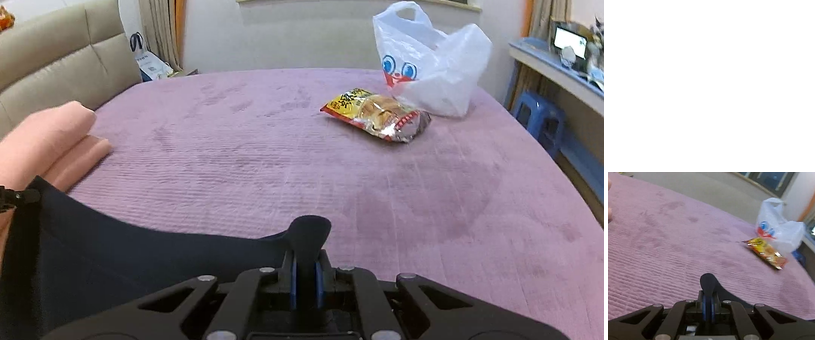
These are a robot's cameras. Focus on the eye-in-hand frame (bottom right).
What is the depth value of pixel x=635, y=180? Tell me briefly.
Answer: Around 98.5 cm.
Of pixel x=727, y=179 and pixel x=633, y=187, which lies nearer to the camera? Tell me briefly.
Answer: Should be pixel x=633, y=187.
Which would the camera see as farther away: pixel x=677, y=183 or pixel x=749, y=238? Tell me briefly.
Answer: Pixel x=677, y=183.
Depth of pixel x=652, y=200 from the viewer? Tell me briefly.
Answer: Roughly 78.5 cm.
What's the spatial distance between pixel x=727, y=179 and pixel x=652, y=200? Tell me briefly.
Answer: Roughly 122.1 cm in a straight line.
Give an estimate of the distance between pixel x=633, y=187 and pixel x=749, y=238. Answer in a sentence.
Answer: They're about 85.0 cm apart.
